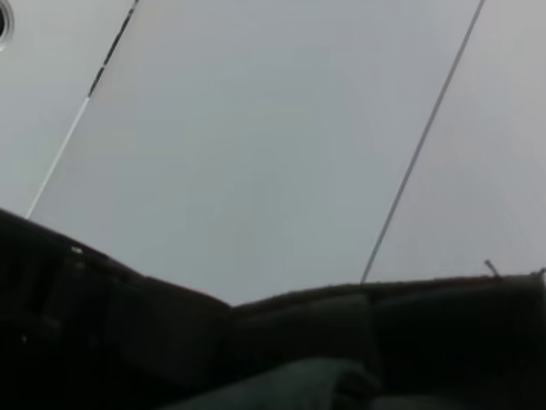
The camera sees the spot at pixel (3, 247) at a depth of 15.5 centimetres.
The segment joining the spot at pixel (3, 247) and the spot at pixel (539, 237) has a length of 52.4 centimetres.
In this image, the depth of the spot at pixel (442, 229) is roughly 67.1 centimetres.
